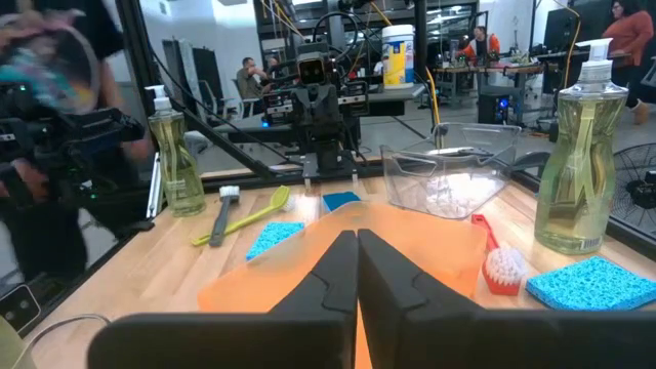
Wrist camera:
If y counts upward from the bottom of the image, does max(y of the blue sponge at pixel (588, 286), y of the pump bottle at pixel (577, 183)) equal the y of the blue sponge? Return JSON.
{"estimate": "no"}
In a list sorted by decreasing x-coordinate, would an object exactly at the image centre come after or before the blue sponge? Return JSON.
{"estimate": "after"}
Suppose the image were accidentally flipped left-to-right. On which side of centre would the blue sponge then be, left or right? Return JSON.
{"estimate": "left"}
